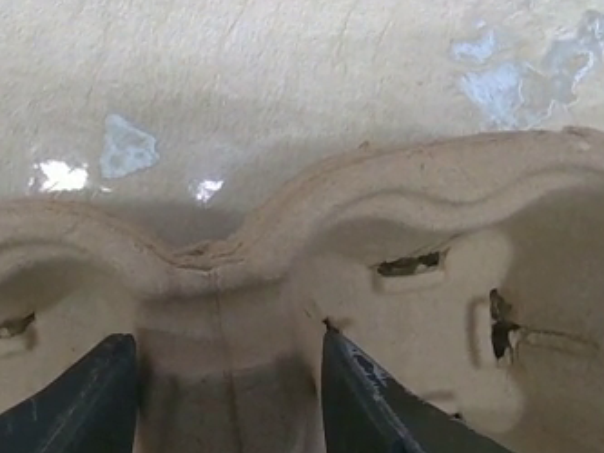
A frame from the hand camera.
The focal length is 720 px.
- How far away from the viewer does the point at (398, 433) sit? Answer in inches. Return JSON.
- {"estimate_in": 3.6}
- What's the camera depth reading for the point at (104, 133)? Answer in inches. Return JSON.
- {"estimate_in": 7.7}
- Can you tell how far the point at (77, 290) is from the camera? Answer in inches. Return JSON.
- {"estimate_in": 5.9}
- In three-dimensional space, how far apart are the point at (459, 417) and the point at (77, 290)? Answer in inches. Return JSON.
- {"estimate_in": 4.2}
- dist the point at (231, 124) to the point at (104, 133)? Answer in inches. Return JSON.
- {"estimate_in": 1.4}
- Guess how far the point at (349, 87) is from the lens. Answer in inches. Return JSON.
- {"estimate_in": 8.3}
